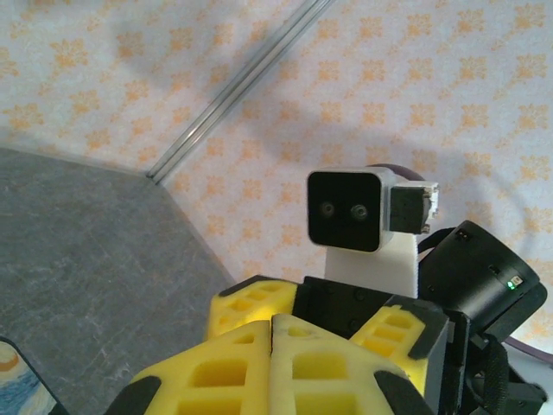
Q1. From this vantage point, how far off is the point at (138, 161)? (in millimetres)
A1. 793 millimetres

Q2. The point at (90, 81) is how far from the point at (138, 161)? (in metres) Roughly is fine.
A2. 0.26 metres

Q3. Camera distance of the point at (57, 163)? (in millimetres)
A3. 563 millimetres

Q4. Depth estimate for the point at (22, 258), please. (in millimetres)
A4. 383 millimetres

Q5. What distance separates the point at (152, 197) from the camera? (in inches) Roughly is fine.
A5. 29 inches

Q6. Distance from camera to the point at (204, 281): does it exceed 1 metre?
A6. no

